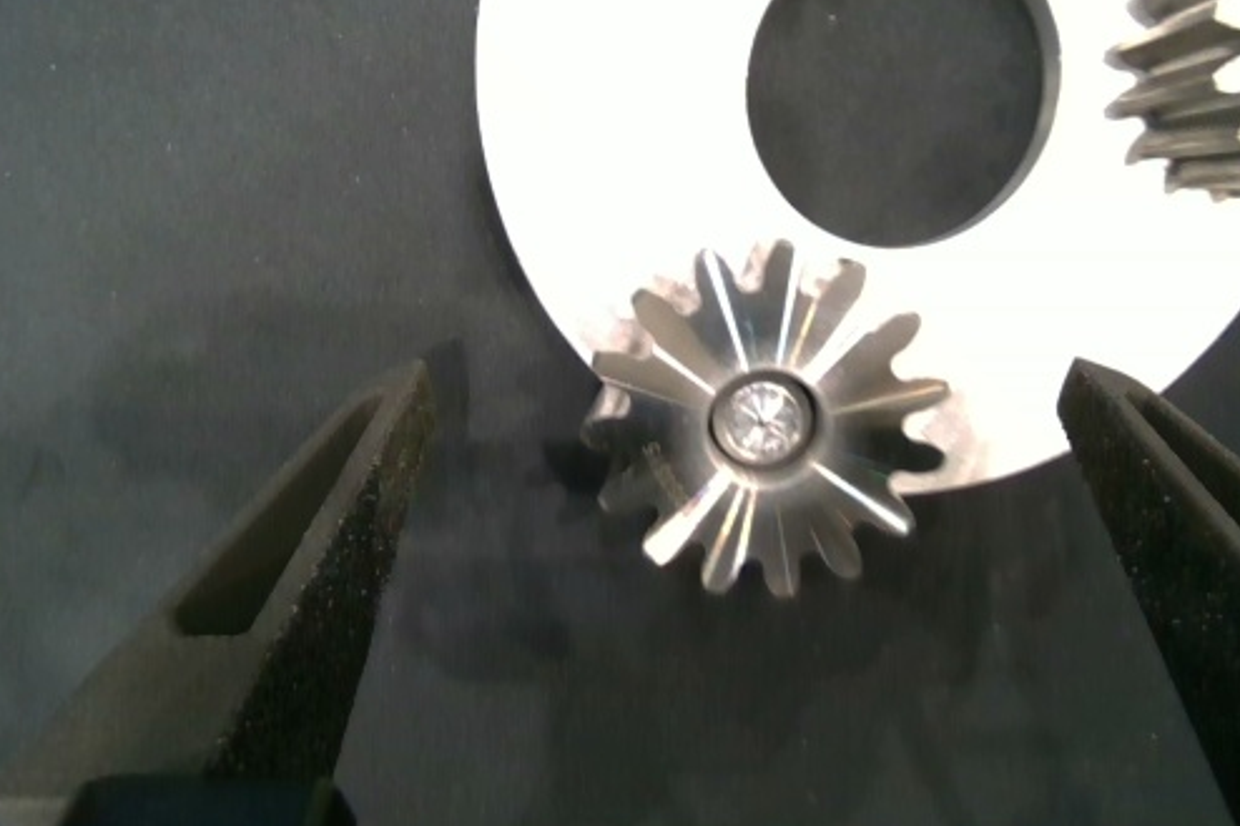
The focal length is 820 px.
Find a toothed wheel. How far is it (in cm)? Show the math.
Pixel: (751, 407)
Edge pixels: (749, 562), (785, 245)
Apparent size = √((785 - 749)² + (562 - 245)²) = 319 px
Physical size ≈ 4.2 cm
Distance from the camera = focal length × physical size / apparent size = 820 × 4.2 / 319 = 10.8 cm
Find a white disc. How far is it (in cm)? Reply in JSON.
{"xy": [1108, 269], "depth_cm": 13.2}
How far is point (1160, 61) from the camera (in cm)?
11.6
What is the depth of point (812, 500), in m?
0.107
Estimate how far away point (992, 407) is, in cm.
13.8
